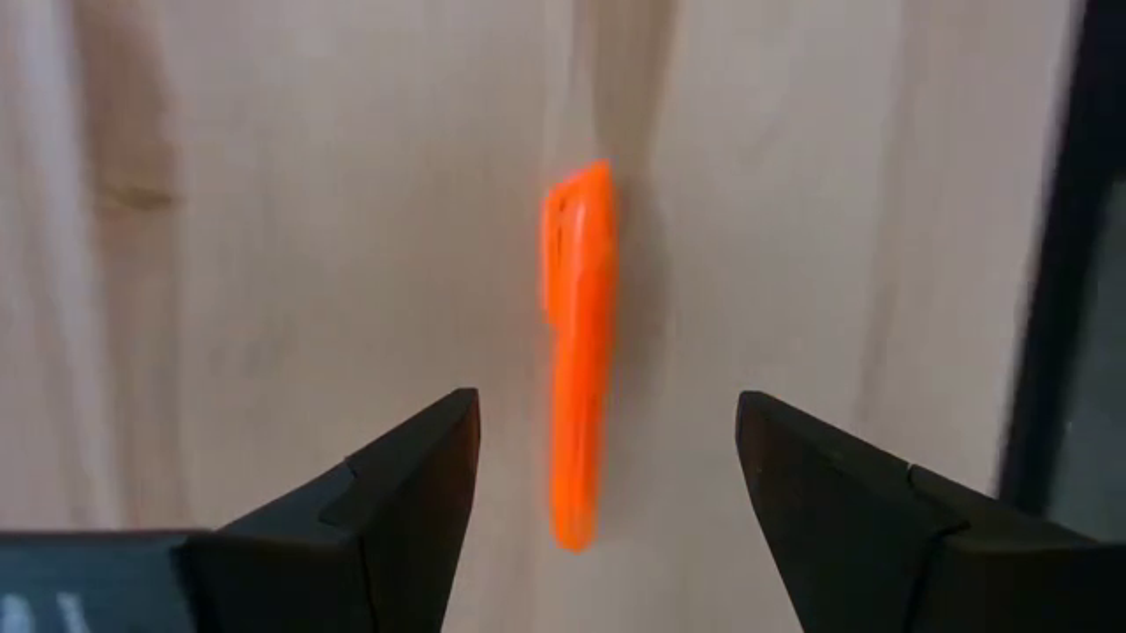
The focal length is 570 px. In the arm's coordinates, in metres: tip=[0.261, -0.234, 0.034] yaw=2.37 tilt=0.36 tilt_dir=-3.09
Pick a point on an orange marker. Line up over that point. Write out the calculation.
Orange marker: pixel (577, 349)
Going straight down, the gripper lands at: (591, 399)
Offset right in the image ≈ -0.003 m
Offset up in the image ≈ 0.012 m
Image right, in the arm's axes = (cos(yaw), sin(yaw)) = (cos(2.37), sin(2.37)) = (-0.717, 0.697)
Image up, in the arm's axes = (-sin(yaw), cos(yaw)) = (-0.697, -0.717)
Move = offset right × image right + offset up × image up = -0.003 × (-0.717, 0.697) + 0.012 × (-0.697, -0.717) = (-0.006, -0.011) m
Target = tip + move = (0.261, -0.234) + (-0.006, -0.011) = (0.255, -0.245) m
Distance to move = √((-0.006)² + (-0.011)²) = 0.013 m
Lined up already (within 0.02 m)? 0.013 < 0.02, so yes
